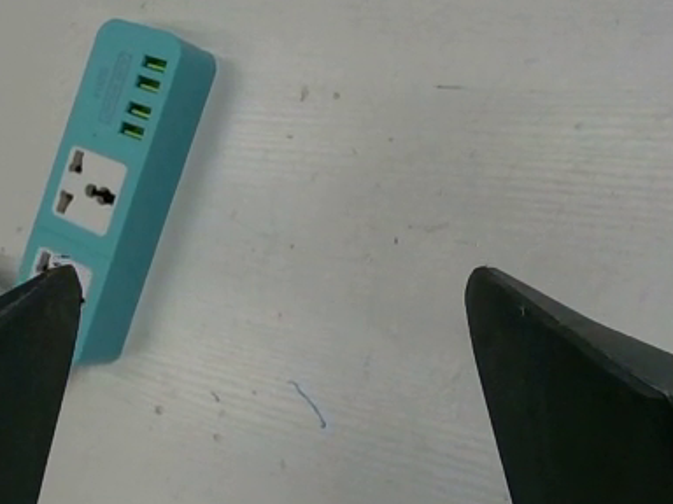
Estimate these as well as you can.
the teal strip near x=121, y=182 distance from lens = 29.4 centimetres.
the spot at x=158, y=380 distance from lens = 32.0 centimetres.
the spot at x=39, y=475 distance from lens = 12.4 centimetres.
